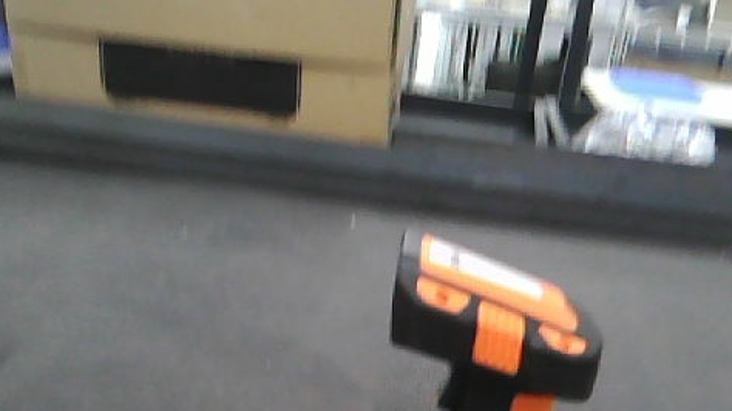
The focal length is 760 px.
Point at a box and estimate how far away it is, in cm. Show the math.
Location: (199, 27)
Endpoints: (4, 2), (408, 47)
Size in the image = √((408 - 4)² + (47 - 2)²) = 406 px
Real size ≈ 49.4 cm
Depth = focal length · real size / size in the image = 760 · 49.4 / 406 = 92.5 cm
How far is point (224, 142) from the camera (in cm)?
96.0
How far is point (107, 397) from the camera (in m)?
0.535
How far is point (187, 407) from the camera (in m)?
0.533
